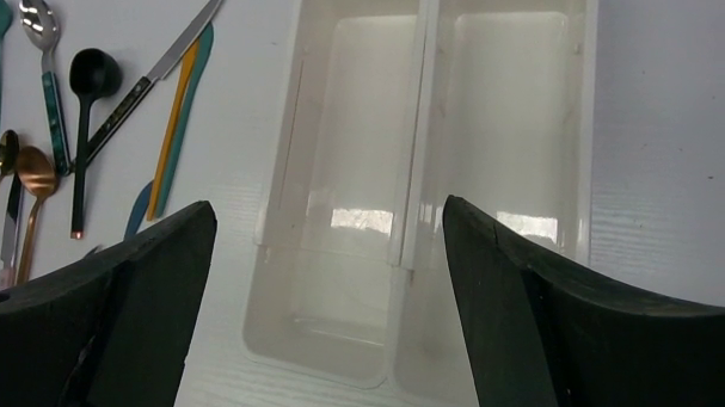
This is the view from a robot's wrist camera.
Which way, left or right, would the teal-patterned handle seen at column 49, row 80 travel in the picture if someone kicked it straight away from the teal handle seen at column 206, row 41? left
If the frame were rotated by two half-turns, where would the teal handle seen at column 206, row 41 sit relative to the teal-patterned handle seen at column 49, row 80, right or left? right
